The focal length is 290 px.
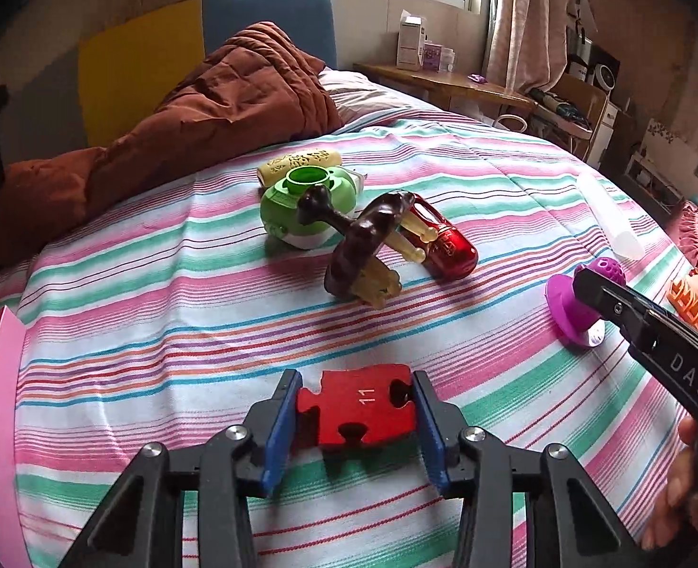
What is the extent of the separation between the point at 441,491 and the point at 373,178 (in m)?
0.242

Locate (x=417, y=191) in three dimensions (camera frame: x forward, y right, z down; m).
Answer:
(0.239, 0.059, -0.080)

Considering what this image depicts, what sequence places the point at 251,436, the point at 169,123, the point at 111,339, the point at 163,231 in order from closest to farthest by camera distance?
the point at 251,436 → the point at 111,339 → the point at 163,231 → the point at 169,123

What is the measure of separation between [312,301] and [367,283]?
0.035 meters

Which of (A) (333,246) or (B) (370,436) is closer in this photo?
(B) (370,436)

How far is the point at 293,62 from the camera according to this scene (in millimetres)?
328

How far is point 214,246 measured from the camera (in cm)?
18.5

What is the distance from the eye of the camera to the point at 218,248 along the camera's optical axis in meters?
0.183

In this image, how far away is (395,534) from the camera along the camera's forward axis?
7.8 centimetres

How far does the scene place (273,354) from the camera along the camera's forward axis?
0.133 metres

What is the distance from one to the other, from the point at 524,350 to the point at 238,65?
18.11 inches

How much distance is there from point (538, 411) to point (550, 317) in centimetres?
6.8

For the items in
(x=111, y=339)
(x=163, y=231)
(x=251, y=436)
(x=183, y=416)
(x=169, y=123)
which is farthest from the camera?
(x=169, y=123)

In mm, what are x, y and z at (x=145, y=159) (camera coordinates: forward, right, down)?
(221, -203, -128)

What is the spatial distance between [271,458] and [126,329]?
0.434 ft

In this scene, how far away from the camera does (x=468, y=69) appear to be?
1.096 metres

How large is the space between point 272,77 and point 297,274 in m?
0.299

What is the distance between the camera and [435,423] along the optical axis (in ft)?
0.259

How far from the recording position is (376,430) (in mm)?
93

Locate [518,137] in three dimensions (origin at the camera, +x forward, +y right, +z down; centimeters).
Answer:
(40.9, 29.9, -26.5)

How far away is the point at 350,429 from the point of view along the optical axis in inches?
3.81

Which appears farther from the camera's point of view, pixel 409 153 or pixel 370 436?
pixel 409 153

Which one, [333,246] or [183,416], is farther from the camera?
[333,246]
